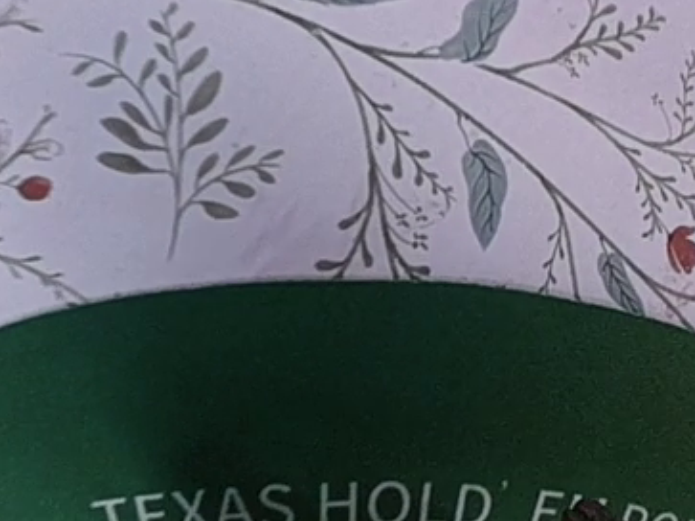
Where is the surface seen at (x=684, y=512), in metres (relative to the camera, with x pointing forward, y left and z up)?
(0.141, -0.085, -0.063)

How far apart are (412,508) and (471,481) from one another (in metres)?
0.014

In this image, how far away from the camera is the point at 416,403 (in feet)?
0.445

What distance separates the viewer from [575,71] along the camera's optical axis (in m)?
0.146

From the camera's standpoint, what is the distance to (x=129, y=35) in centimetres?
13.5

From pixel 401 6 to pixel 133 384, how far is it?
102 millimetres

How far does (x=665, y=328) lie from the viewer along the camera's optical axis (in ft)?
0.468

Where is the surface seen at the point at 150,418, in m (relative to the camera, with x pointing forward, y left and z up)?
(0.130, 0.040, -0.033)

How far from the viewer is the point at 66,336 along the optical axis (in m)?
0.128

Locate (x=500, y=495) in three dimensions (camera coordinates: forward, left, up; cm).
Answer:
(13.7, -3.5, -5.2)

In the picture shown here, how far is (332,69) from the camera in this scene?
5.49 inches

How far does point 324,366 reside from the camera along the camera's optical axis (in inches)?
5.28

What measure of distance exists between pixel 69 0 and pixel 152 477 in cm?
10.9

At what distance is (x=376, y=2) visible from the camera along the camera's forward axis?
14.1 cm

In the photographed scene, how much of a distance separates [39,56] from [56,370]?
71 mm

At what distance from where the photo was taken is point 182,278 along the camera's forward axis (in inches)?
5.26

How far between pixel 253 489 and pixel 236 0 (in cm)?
10.7
